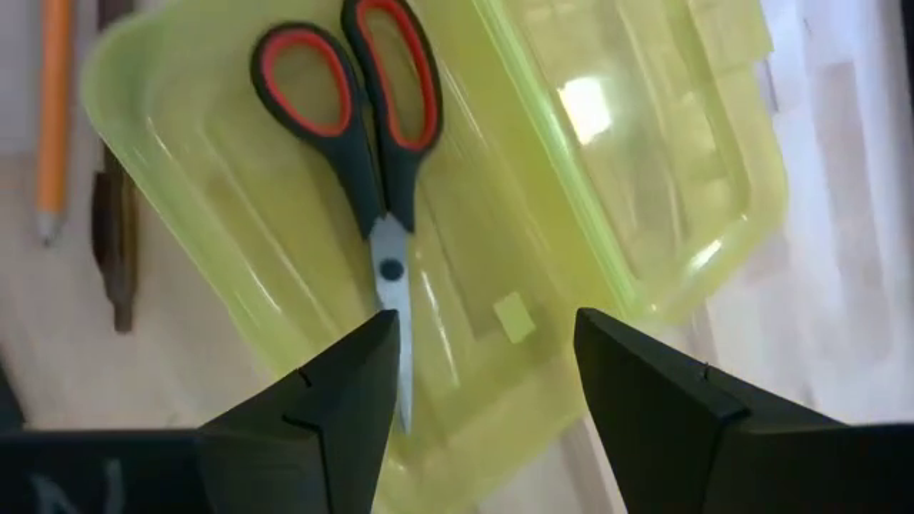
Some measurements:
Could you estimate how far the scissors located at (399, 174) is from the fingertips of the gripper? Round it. approximately 4 inches
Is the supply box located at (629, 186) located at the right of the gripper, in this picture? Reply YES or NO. YES
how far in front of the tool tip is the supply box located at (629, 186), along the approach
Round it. approximately 6 inches
